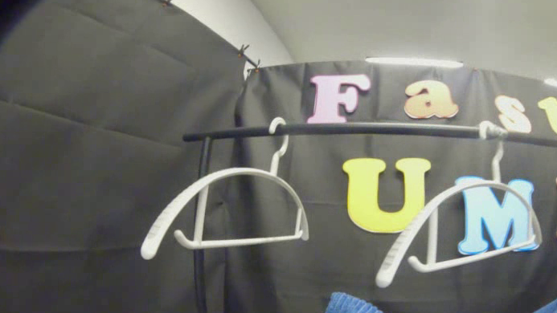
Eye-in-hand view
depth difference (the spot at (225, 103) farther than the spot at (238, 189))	16.1 cm
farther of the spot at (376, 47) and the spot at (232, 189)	the spot at (376, 47)
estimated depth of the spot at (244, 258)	91.5 cm
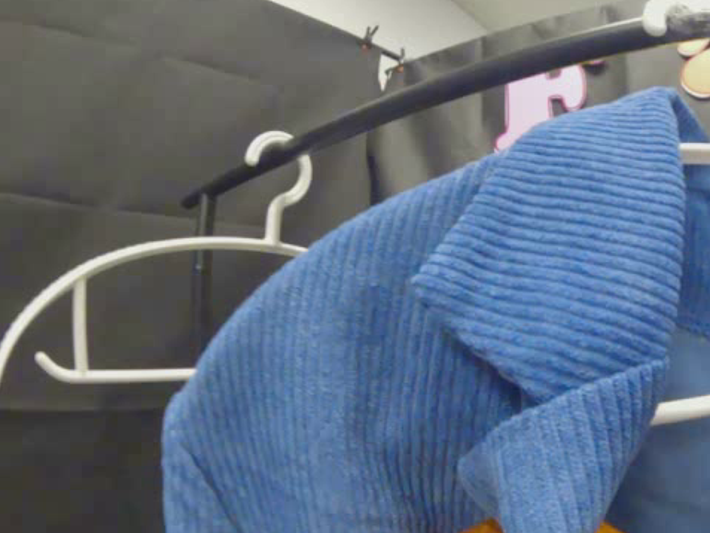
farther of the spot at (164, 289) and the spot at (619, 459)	the spot at (164, 289)
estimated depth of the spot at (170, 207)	93.0 cm
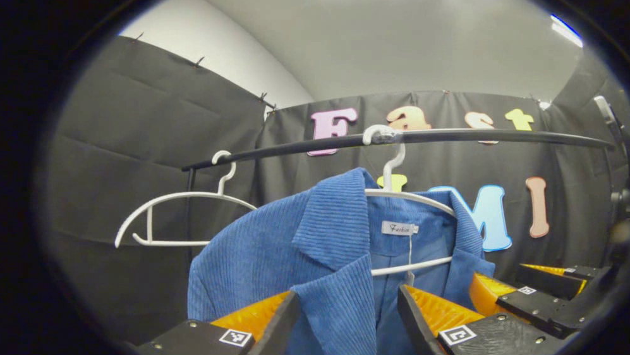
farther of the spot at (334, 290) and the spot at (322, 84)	the spot at (322, 84)
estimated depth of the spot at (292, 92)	230.3 cm
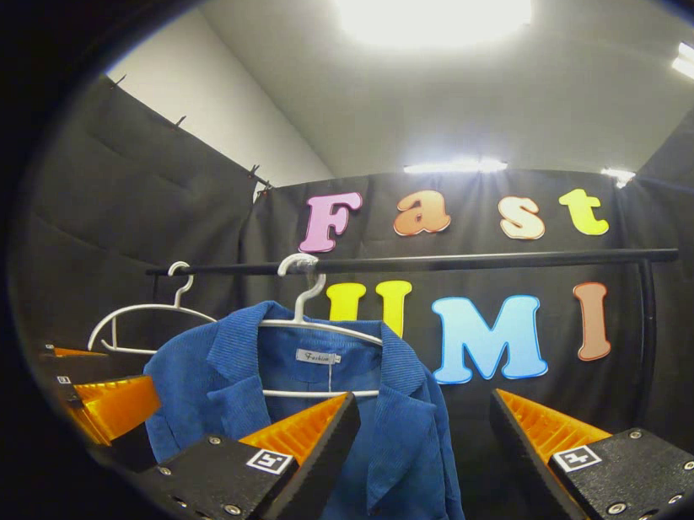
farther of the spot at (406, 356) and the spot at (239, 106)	the spot at (239, 106)
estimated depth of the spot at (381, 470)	25.0 cm
